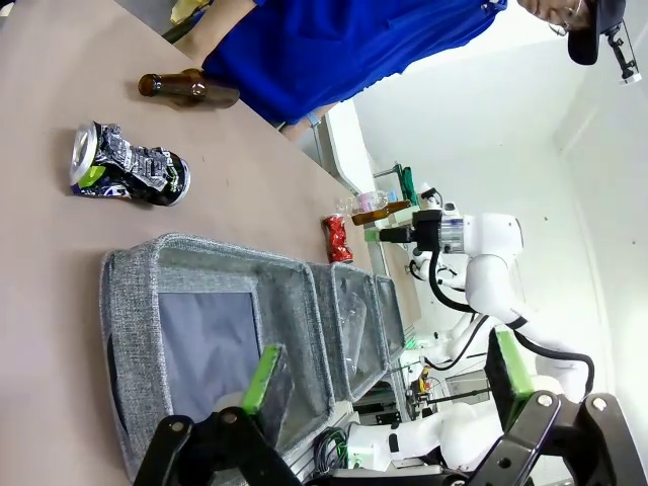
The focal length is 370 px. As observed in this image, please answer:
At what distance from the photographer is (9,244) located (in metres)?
0.20

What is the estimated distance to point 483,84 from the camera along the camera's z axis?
8.164ft

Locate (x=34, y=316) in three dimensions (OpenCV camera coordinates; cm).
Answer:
(-21.7, 5.1, 21.0)

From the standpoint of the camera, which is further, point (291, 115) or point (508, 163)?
point (508, 163)

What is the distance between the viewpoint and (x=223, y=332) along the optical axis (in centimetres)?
42.0

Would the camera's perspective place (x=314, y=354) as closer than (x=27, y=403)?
No

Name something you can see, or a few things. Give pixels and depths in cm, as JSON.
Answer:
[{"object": "black can", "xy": [126, 168], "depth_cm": 28.9}]

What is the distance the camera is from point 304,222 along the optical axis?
2.547 feet

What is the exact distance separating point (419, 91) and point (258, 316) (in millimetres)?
2634

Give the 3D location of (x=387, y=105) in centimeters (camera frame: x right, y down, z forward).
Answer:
(50.4, -115.5, 279.0)

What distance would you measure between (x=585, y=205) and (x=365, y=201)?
10.091 feet

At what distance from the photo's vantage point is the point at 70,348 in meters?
0.23

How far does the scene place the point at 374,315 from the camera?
2.617 feet

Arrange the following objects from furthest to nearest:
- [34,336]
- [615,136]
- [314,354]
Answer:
1. [615,136]
2. [314,354]
3. [34,336]

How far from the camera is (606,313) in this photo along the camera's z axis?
276.8 centimetres

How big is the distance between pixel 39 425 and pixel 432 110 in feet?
10.41

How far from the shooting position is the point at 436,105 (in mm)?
2793

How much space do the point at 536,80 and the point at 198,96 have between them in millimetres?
2923
